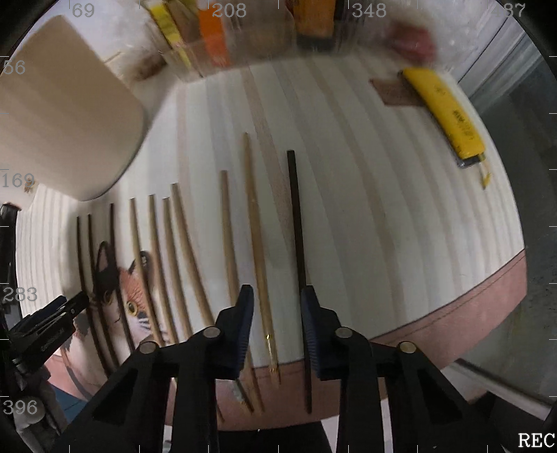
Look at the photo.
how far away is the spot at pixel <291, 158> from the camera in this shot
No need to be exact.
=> approximately 6 inches
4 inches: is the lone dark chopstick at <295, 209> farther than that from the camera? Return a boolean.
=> true
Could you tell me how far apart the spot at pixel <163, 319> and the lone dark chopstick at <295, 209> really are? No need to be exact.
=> approximately 5 inches
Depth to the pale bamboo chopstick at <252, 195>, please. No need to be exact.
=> approximately 6 inches
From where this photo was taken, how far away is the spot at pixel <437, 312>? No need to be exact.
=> approximately 6 inches
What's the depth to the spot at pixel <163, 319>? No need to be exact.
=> approximately 6 inches
